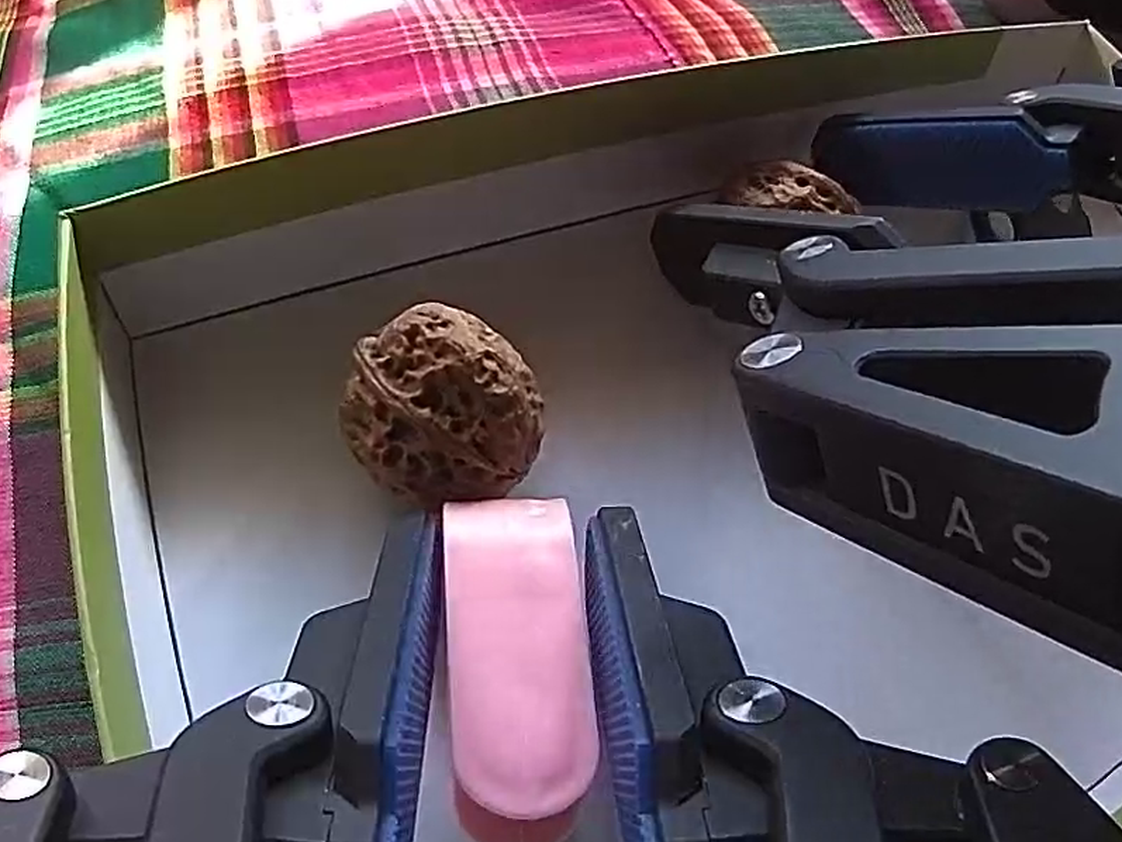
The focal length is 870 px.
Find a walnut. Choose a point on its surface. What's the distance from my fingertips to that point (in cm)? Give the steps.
Where the fingertips would meet: at (505, 542), depth ≈ 13.1 cm
Walnut: at (439, 417), depth ≈ 12.0 cm
Forward = object depth - fingertip depth = 12.0 - 13.1 = -1.1 cm
Right of the fingertips ≈ -0.9 cm
Down from the fingertips ≈ -2.1 cm
Straight-line distance = sqrt(forward^2 + right^2 + down^2) = sqrt((-1.1)^2 + (-0.9)^2 + (-2.1)^2) = 2.5 cm
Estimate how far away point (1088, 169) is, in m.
0.125
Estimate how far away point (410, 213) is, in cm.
15.6
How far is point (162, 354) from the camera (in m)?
0.152
